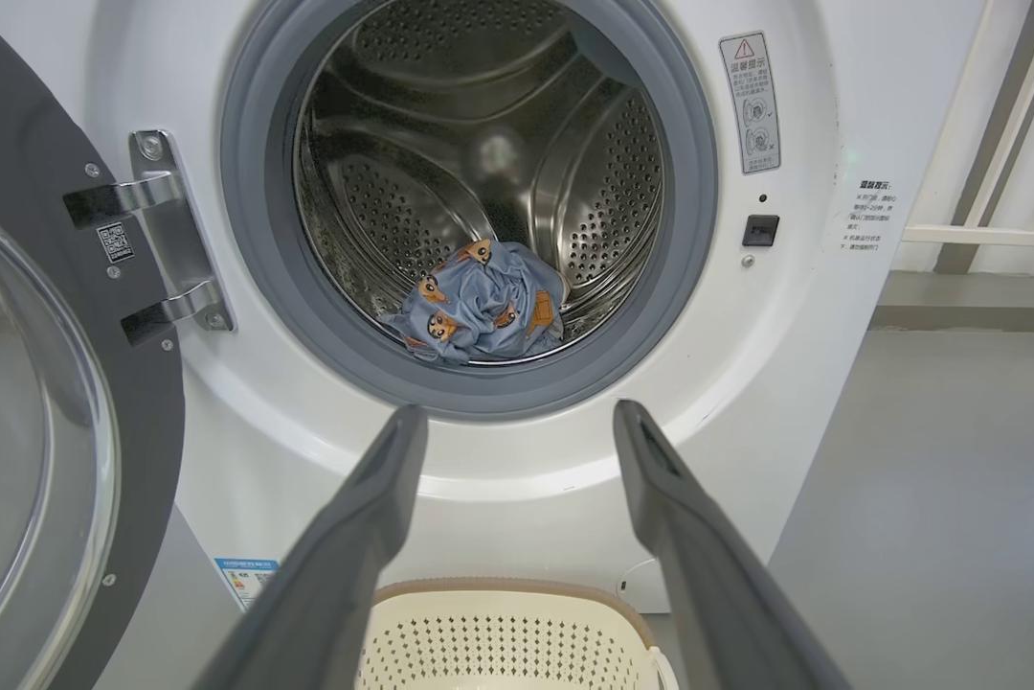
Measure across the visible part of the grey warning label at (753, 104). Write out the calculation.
True span ≈ 8.2 cm
Opposite edges: (740, 35), (766, 171)
Span in the image = √((766 - 740)² + (171 - 35)²) = 138 px
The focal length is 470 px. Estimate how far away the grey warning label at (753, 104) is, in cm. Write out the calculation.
Distance from the camera = focal length · true span / span in the image = 470 · 8.2 / 138 = 27.9 cm
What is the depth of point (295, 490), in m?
0.40
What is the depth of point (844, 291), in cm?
32.3
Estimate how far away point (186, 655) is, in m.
0.49
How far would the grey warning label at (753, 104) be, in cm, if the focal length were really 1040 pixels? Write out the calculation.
Distance from the camera = focal length · true span / span in the image = 1040 · 8.2 / 138 = 61.8 cm
